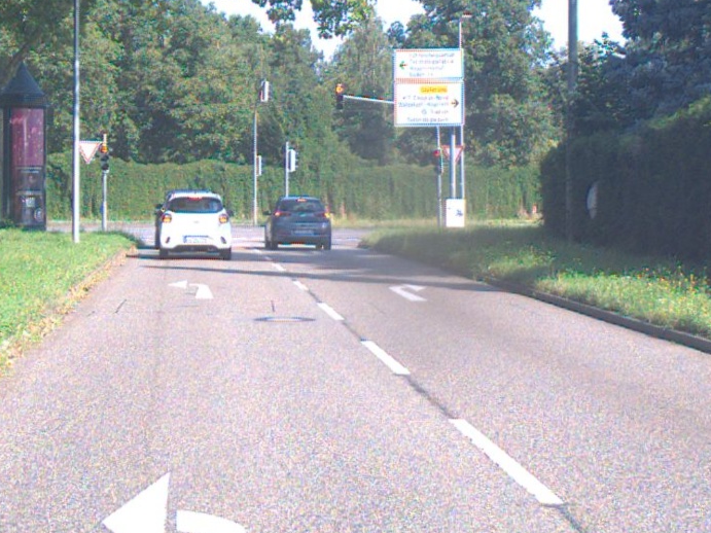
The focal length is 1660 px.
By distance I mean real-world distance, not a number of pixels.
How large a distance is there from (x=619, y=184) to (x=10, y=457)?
2914 centimetres

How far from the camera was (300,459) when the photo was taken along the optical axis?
9.48 meters

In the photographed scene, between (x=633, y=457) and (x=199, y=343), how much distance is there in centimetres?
732

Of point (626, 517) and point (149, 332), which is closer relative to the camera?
point (626, 517)

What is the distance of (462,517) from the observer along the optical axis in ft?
25.6

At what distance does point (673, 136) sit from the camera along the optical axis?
102 ft

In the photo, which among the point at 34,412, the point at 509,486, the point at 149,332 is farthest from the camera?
the point at 149,332

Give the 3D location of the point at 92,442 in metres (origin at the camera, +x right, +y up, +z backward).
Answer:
(-1.57, -1.00, -9.86)

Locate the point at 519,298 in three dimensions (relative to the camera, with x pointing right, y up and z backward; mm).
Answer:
(2403, -452, -24923)

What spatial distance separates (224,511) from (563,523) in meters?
1.56

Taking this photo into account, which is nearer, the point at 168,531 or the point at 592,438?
the point at 168,531

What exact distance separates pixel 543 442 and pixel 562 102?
3458cm

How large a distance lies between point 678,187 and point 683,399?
18.5 m

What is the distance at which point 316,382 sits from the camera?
43.8 feet

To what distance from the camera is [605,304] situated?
22.2 metres

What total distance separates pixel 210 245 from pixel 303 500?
98.0 feet

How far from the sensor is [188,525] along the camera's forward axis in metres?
7.43

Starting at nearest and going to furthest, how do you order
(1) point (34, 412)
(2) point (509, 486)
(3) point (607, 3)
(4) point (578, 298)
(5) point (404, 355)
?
(2) point (509, 486) → (1) point (34, 412) → (5) point (404, 355) → (4) point (578, 298) → (3) point (607, 3)

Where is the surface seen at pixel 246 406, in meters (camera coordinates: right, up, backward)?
(-0.77, -0.94, -11.65)

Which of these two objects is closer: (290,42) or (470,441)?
(470,441)

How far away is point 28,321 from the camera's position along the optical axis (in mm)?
17236

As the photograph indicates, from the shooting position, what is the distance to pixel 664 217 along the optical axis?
3249 centimetres

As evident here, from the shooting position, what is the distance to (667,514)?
8147 millimetres
